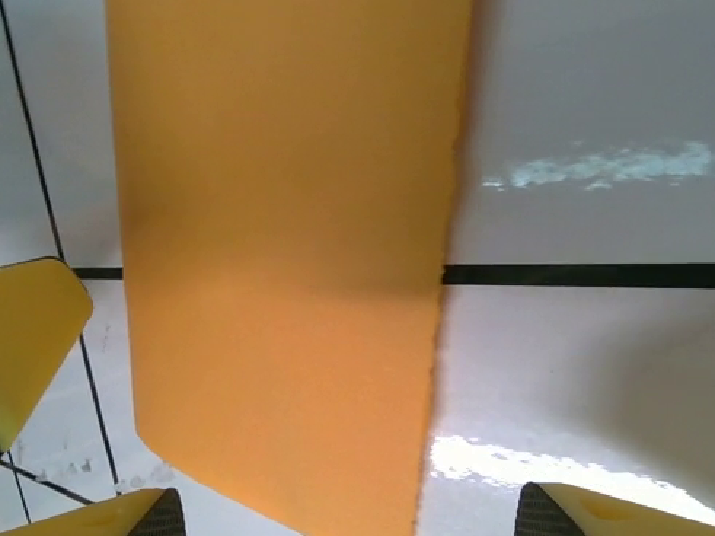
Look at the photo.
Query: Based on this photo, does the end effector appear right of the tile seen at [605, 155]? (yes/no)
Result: no
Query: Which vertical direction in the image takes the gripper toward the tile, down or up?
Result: up
